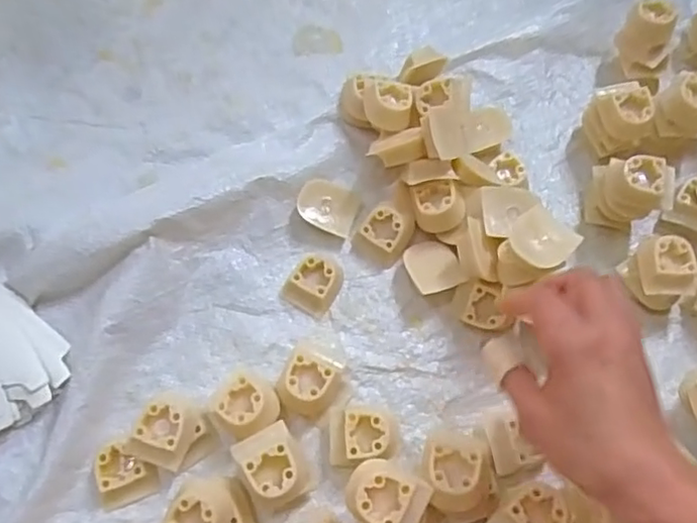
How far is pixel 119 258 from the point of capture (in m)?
0.453

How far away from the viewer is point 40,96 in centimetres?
53.1

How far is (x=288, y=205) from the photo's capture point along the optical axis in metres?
0.496

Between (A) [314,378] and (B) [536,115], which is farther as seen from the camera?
(B) [536,115]

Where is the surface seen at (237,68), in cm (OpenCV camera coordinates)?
(-9.8, -17.1, 55.0)

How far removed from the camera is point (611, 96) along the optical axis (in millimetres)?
481

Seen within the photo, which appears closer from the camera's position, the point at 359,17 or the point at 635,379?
the point at 635,379

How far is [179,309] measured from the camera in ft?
1.520

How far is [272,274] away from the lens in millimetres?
482

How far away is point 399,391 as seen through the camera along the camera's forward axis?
0.450m

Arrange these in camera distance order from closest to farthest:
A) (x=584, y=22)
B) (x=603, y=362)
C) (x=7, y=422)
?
(x=603, y=362) → (x=7, y=422) → (x=584, y=22)

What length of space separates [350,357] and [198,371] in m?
0.110

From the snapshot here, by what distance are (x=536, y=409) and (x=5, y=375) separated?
349 millimetres

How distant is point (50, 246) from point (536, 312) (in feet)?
1.110

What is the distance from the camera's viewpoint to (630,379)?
298mm

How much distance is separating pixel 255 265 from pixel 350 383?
0.117m

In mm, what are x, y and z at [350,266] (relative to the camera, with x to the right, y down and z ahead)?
(1, 4, 489)

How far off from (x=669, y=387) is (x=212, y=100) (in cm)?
42.8

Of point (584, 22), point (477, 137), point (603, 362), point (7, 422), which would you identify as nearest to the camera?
point (603, 362)

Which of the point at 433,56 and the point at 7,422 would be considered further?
the point at 433,56

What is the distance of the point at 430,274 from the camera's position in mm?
462

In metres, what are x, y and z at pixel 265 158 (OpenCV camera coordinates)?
(-0.067, -0.084, 0.504)

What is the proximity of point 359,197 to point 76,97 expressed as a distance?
260 millimetres
